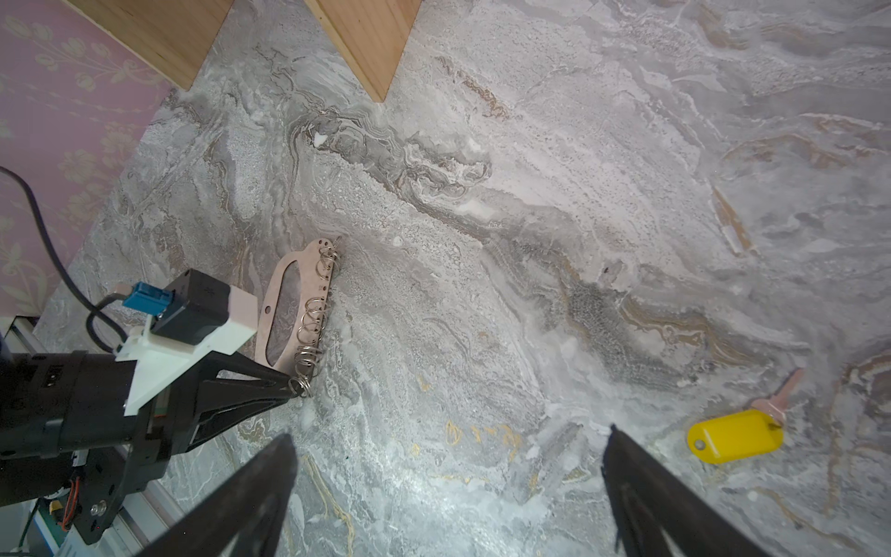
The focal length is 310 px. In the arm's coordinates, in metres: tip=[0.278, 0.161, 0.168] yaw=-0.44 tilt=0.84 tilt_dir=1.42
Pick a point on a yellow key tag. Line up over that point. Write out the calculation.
Yellow key tag: pixel (738, 436)
Spot straight below the gripper: (509, 410)
Offset right in the picture ≈ 0.136 m
Offset up in the picture ≈ -0.012 m
Picture right, in the arm's axes = (cos(yaw), sin(yaw)) = (cos(-0.44), sin(-0.44)) = (0.905, -0.426)
Picture up, in the arm's axes = (-sin(yaw), cos(yaw)) = (0.426, 0.905)
Move = offset right × picture right + offset up × picture up = 0.136 × (0.905, -0.426) + (-0.012) × (0.426, 0.905) = (0.118, -0.069) m
New position = tip + move = (0.278, 0.161) + (0.118, -0.069) = (0.396, 0.092) m
Distance to move = √(0.118² + (-0.069)²) = 0.137 m
Lined up already (within 0.02 m)? 0.137 ≥ 0.02, so no
